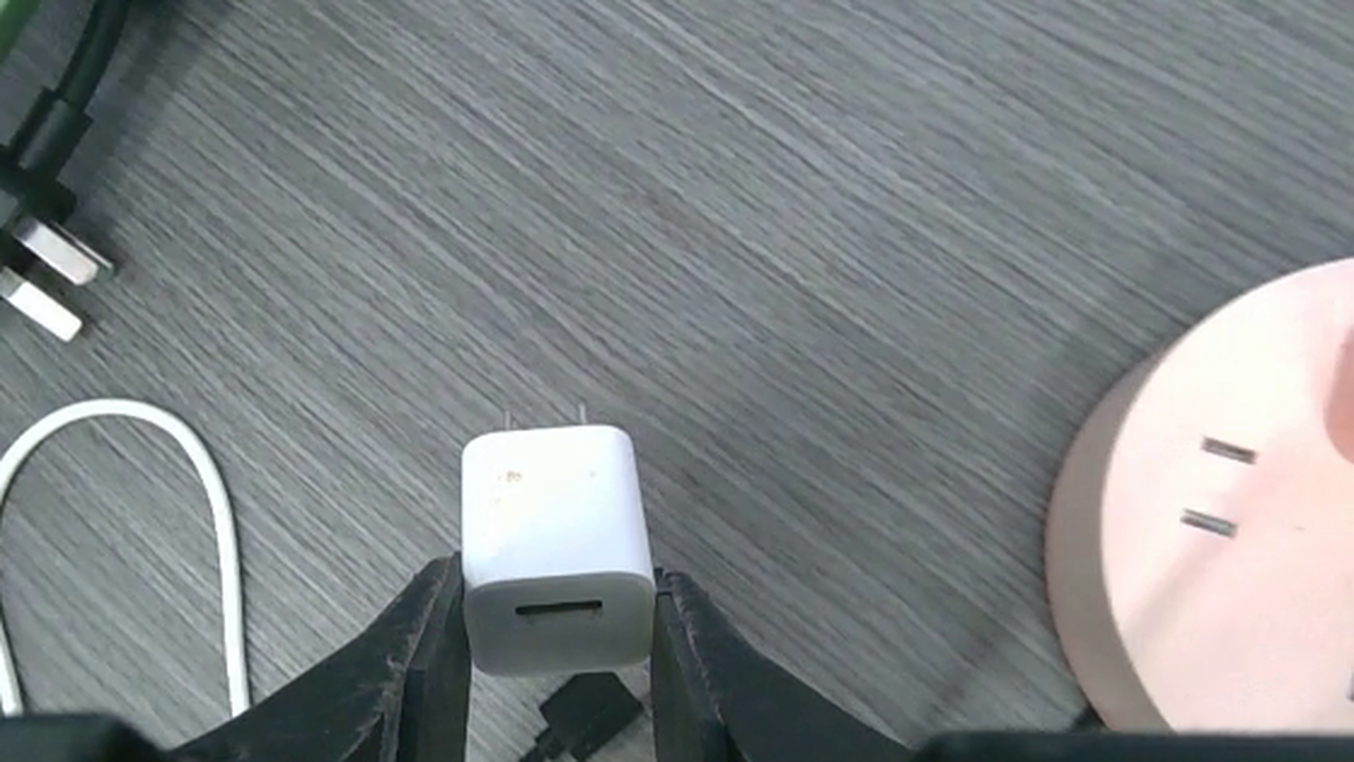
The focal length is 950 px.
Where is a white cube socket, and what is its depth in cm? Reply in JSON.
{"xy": [557, 545], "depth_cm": 13.6}
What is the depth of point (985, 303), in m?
0.19
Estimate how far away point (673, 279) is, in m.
0.20
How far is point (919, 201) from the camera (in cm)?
19.8
